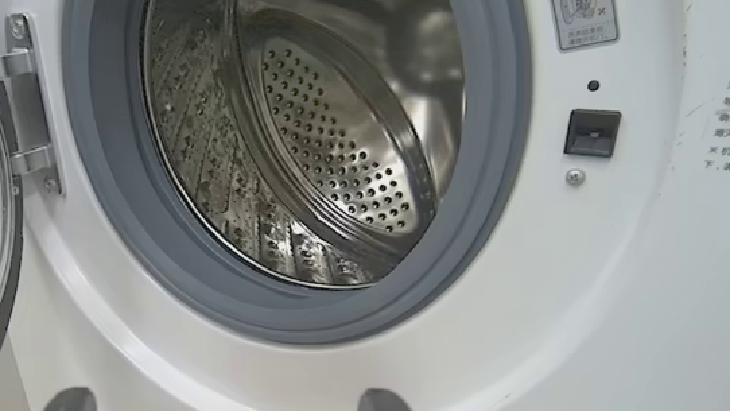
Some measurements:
How far off is point (628, 31) from whoever took this picture?
1: 20.2 cm
2: 7.3 cm
3: 33.6 cm
4: 12.2 cm
3
Do you think point (264, 11) or point (23, 225) is closer to the camera?
1: point (23, 225)
2: point (264, 11)
1
In three-dimensional space, how far apart are point (23, 225) and point (50, 200)?
1: 3.8 cm
2: 7.8 cm
3: 5.5 cm
1
